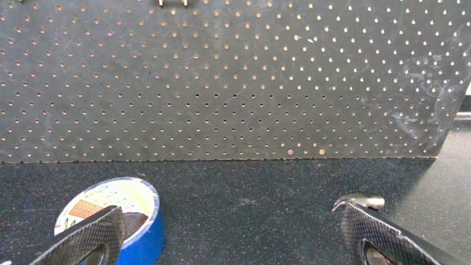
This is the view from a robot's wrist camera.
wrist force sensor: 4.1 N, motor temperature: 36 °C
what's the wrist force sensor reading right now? the wrist force sensor reads 4.1 N.
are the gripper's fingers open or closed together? open, spread wide apart
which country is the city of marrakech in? morocco
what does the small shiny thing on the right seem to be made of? metal, by the look of it
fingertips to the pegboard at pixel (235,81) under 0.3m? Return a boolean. true
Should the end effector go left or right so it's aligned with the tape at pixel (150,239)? left
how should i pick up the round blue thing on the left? grip it gently by its sides
